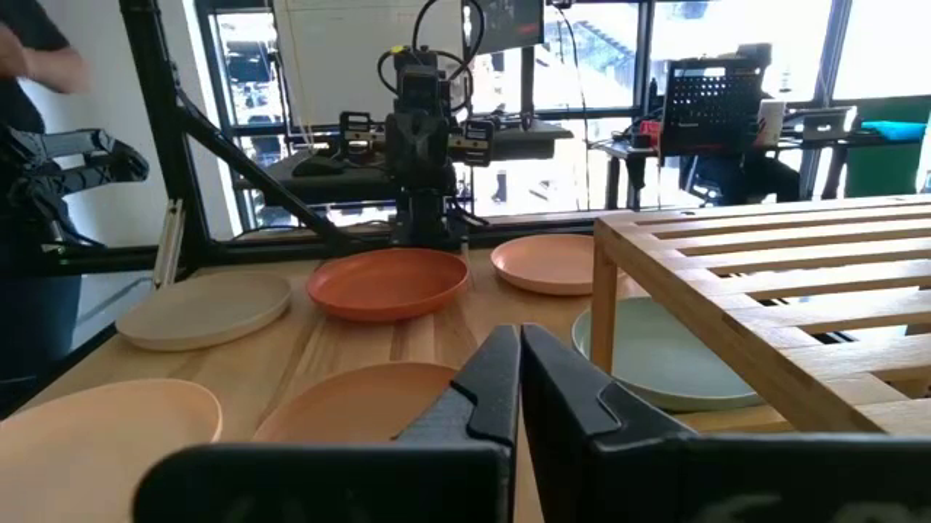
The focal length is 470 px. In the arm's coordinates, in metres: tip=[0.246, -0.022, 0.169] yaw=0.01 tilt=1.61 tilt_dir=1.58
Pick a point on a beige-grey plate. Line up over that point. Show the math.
Beige-grey plate: pixel (671, 369)
Going straight down, the gripper lands: below the image
Offset right in the image ≈ 0.163 m
Offset up in the image ≈ 0.275 m
Image right, in the arm's axes = (cos(yaw), sin(yaw)) = (cos(0.01), sin(0.01)) = (1.000, 0.010)
Image up, in the arm's axes = (-sin(yaw), cos(yaw)) = (-0.010, 1.000)
Move = offset right × image right + offset up × image up = 0.163 × (1.000, 0.010) + 0.275 × (-0.010, 1.000) = (0.160, 0.277) m
Goal = tip + move = (0.246, -0.022) + (0.160, 0.277) = (0.406, 0.255) m
Distance to move = √(0.160² + 0.277²) = 0.320 m
Lined up already (within 0.02 m)? 0.320 ≥ 0.02, so no
